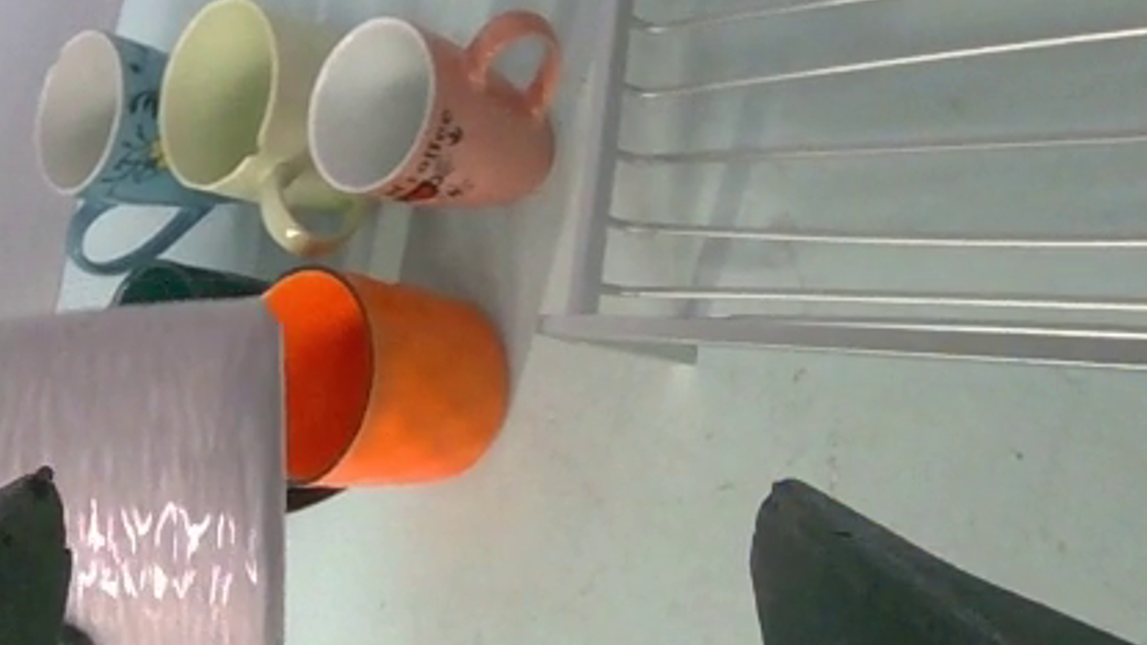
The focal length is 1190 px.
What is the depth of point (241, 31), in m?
0.54
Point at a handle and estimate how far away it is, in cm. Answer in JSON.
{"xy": [519, 23], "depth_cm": 44.0}
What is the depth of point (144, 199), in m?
0.59
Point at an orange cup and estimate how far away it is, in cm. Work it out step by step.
Position in the image: (390, 351)
Opposite edges: (378, 278), (406, 483)
Apparent size = √((406 − 378)² + (483 − 278)²) = 207 px
Actual size ≈ 8.4 cm
Distance from the camera = focal length × actual size ÷ apparent size = 1190 × 8.4 ÷ 207 = 48.3 cm
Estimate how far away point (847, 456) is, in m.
0.41
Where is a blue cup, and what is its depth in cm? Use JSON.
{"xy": [97, 158], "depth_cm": 59.0}
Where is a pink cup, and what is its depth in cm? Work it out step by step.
Position in the image: (431, 133)
Opposite edges: (310, 108), (547, 108)
Apparent size = 547 − 310 = 237 px
Actual size ≈ 9.6 cm
Distance from the camera = focal length × actual size ÷ apparent size = 1190 × 9.6 ÷ 237 = 48.2 cm
